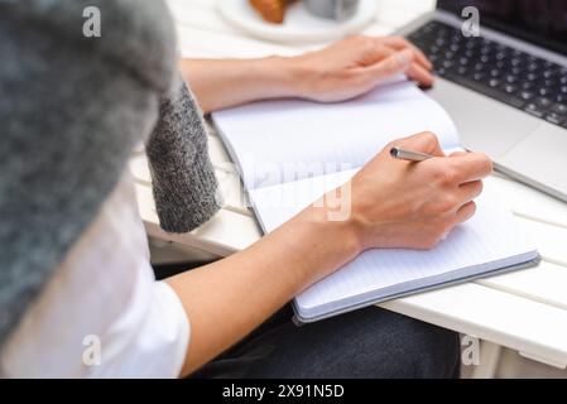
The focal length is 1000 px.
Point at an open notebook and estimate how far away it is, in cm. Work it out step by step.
Location: (331, 159)
Edge pixels: (220, 111), (515, 268)
Apparent span = √((515 − 220)² + (268 − 111)²) = 334 px
Physical span ≈ 29.6 cm
Depth = focal length × physical span ÷ apparent span = 1000 × 29.6 ÷ 334 = 88.6 cm
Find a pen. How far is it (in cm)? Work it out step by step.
Location: (409, 154)
Edge pixels: (390, 152), (432, 157)
Apparent span = √((432 − 390)² + (157 − 152)²) = 42 px
Physical span ≈ 3.4 cm
Depth = focal length × physical span ÷ apparent span = 1000 × 3.4 ÷ 42 = 81.0 cm
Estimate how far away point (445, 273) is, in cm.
80.2
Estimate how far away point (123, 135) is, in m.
0.628
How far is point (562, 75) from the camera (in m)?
0.978
